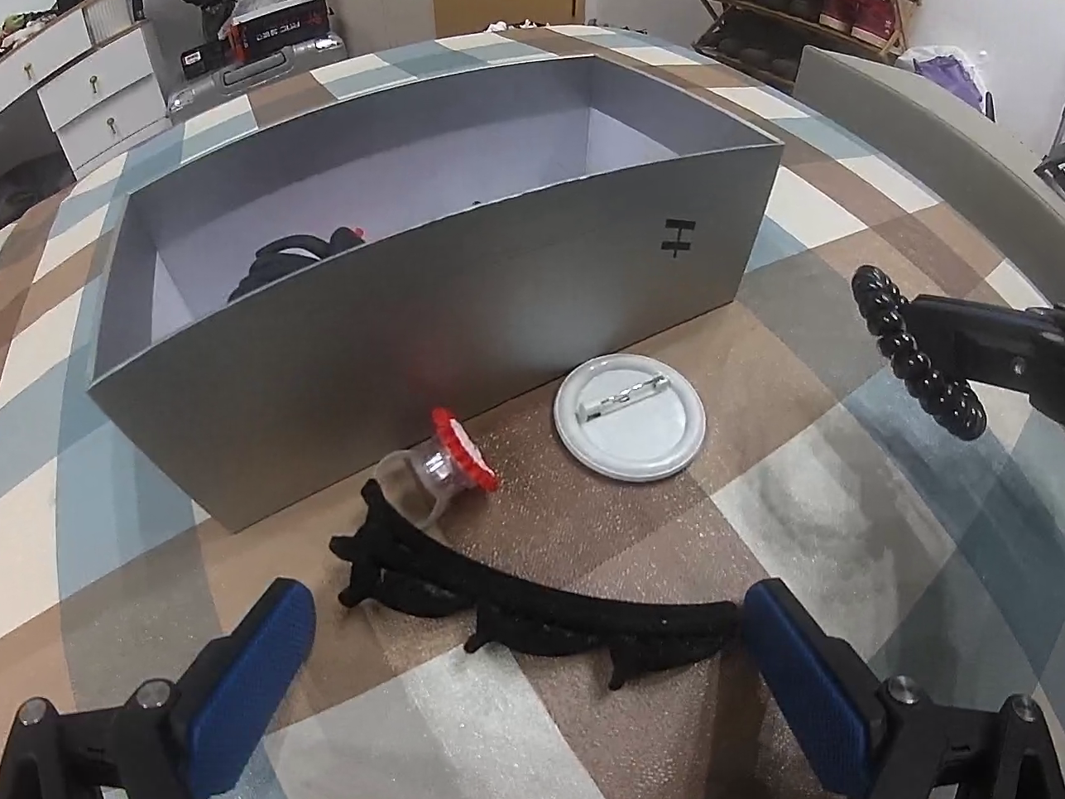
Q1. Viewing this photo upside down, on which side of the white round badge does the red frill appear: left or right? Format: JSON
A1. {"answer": "right"}

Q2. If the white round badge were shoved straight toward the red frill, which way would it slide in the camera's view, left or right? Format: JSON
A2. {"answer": "left"}

